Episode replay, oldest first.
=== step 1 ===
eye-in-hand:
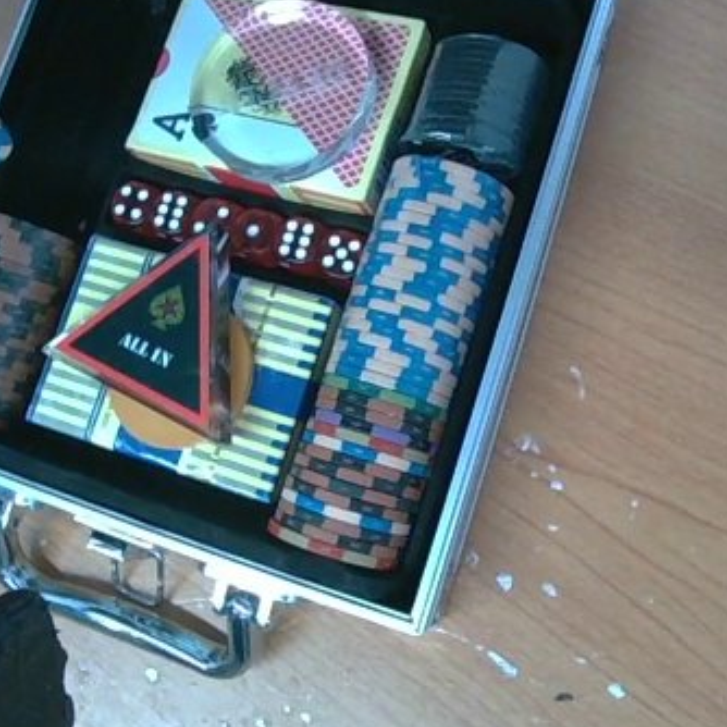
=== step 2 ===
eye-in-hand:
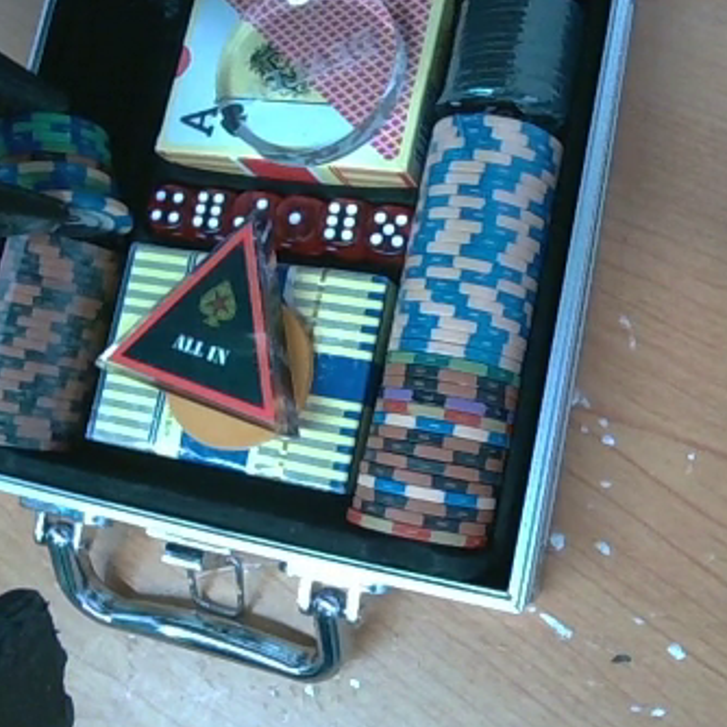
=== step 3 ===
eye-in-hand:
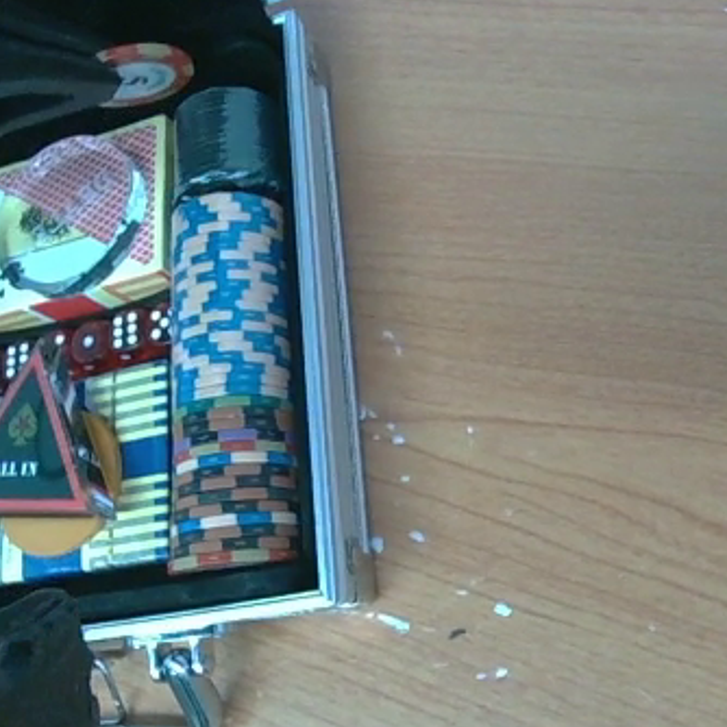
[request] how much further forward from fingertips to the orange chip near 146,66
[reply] About 216 mm along the axis.
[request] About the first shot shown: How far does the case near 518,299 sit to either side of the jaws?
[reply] Best guess: 23 mm to the right.
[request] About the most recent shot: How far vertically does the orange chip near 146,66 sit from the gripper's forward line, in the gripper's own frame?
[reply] You need 27 mm up.
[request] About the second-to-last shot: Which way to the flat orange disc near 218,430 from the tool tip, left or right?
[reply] Left, no doubt.
